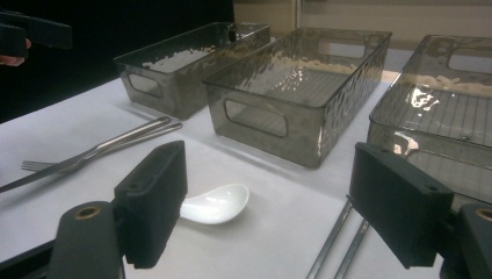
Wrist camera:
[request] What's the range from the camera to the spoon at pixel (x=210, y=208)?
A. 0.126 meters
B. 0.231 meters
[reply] B
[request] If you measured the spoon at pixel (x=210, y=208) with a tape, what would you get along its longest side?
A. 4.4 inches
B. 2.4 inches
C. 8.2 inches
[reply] B
